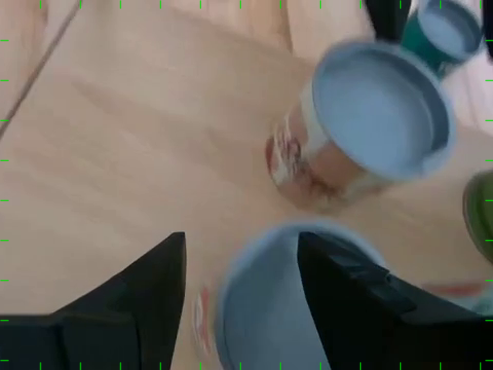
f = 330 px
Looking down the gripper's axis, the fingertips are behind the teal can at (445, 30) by 203 millimeters.
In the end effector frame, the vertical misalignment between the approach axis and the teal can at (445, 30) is 81 millimeters up.
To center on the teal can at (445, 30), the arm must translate right.
